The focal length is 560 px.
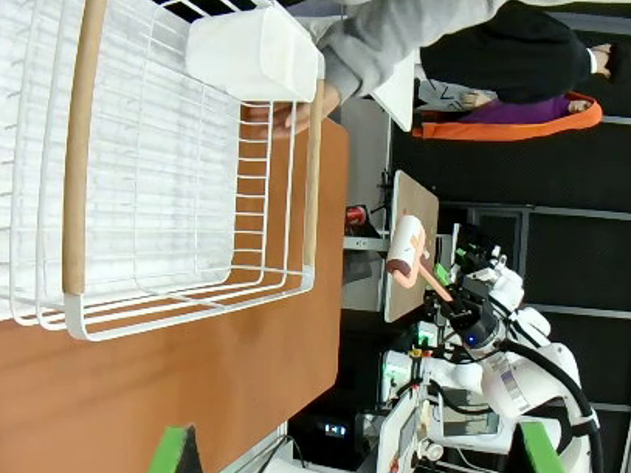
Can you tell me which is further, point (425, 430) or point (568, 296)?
point (568, 296)

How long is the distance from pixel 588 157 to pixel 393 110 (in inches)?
88.13

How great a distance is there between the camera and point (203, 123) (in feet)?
2.275

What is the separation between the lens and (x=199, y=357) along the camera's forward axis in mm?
714

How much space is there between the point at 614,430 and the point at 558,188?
1.680 metres

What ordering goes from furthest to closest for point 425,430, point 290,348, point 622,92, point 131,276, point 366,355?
1. point 622,92
2. point 425,430
3. point 366,355
4. point 290,348
5. point 131,276

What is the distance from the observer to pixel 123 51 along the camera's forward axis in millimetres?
540

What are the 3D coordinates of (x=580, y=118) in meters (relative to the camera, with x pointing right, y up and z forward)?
(1.375, 0.640, 2.683)

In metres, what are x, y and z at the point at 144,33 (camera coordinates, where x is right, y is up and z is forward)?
(-0.187, 0.223, 0.569)

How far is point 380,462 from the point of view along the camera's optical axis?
7.182 ft

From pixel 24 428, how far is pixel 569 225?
3502 mm

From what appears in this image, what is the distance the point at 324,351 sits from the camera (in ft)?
3.918

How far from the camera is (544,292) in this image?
344.1cm

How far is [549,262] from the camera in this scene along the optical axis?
3.420 meters

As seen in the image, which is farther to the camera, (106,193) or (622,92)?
(622,92)

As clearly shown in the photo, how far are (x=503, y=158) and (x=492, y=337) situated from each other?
2788 mm

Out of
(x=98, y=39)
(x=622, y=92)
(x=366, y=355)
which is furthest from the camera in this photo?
(x=622, y=92)

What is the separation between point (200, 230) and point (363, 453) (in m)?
2.002

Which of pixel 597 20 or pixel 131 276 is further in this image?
pixel 597 20

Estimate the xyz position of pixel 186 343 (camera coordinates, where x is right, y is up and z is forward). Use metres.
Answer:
(-0.162, -0.132, 0.684)

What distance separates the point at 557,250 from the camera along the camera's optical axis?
11.165 feet

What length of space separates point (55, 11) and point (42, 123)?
103 millimetres

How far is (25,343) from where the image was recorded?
436mm
